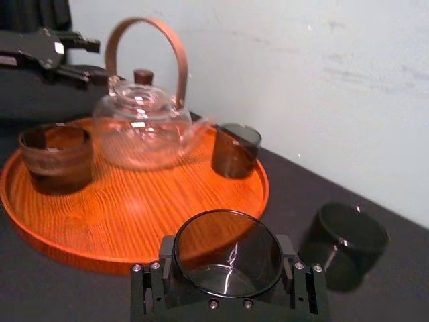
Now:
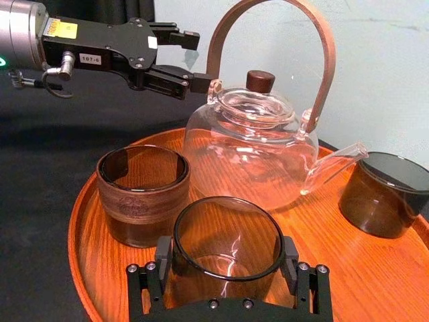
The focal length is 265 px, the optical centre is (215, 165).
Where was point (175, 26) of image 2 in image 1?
[80, 35]
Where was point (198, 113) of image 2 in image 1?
[101, 102]
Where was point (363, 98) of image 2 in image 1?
[237, 90]
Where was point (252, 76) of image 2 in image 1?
[137, 73]
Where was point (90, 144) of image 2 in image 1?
[10, 133]
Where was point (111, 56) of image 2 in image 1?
[25, 58]
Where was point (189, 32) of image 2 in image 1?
[91, 39]
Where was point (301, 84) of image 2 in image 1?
[197, 80]
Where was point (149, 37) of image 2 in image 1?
[56, 43]
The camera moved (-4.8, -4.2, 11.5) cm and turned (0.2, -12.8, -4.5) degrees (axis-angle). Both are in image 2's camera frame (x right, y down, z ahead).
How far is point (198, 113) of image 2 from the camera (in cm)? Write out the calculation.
In image 1: (101, 102)
Lens distortion: small
Corrected for the turn = (101, 102) rotated by (-0.2, 12.8, 4.5) degrees = (171, 101)
Shift in x = 171 − 198 = -27 px
Pixels from centre = 171 − 215 = -44 px
Depth = (focal length × move right − pixels from centre × move ahead) / shift = (265 × (-4.8) − (-44) × 11.5) / (-27) = (-1272 − (-506)) / (-27) = -766 / (-27) = 28.4 cm
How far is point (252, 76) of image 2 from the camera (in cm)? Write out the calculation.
In image 1: (137, 73)
Lens distortion: small
Corrected for the turn = (137, 73) rotated by (-0.2, 12.8, 4.5) degrees = (205, 74)
Shift in x = 205 − 252 = -47 px
Pixels from centre = 205 − 215 = -10 px
Depth = (focal length × move right − pixels from centre × move ahead) / shift = (265 × (-4.8) − (-10) × 11.5) / (-47) = (-1272 − (-115)) / (-47) = -1157 / (-47) = 24.6 cm
